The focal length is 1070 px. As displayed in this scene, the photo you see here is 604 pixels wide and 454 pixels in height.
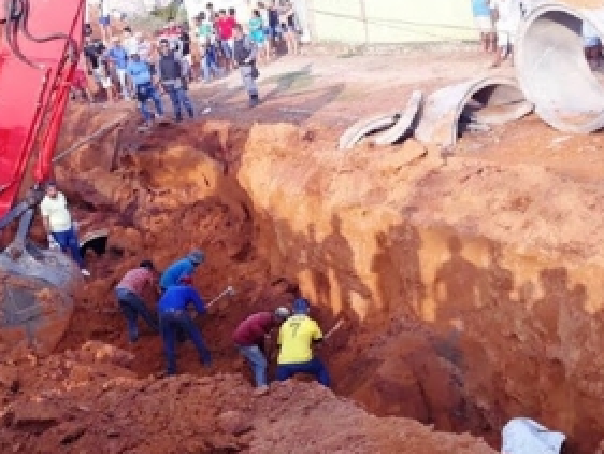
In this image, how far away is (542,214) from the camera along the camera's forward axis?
8924 millimetres

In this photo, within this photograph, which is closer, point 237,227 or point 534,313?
point 534,313

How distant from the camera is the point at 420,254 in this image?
983 cm

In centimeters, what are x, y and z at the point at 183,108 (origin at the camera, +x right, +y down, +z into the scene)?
(-195, -195, 1753)

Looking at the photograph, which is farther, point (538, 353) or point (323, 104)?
point (323, 104)

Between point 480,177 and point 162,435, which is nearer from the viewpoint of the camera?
point 162,435

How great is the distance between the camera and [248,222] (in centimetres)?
1340

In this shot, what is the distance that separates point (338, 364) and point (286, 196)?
2.50 m

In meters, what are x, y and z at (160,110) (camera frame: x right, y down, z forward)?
(-2.35, -1.93, 17.62)

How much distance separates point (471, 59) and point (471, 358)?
9674 mm

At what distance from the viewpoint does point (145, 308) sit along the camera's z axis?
10.7m

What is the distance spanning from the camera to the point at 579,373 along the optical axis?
330 inches

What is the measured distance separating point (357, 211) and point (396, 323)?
4.10ft

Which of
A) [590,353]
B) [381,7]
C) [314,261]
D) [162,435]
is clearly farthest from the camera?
[381,7]

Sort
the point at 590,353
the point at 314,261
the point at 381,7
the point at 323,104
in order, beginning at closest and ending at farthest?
the point at 590,353
the point at 314,261
the point at 323,104
the point at 381,7

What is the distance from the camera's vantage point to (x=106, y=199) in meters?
14.7

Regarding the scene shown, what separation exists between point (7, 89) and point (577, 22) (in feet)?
19.2

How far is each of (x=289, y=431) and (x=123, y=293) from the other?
4.40m

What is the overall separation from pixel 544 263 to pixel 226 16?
16.3 meters

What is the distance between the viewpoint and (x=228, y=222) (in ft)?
44.0

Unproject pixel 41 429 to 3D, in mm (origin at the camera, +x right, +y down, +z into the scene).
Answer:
(-1675, 1303, 6783)

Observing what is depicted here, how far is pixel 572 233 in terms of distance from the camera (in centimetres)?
856

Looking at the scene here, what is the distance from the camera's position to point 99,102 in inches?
897
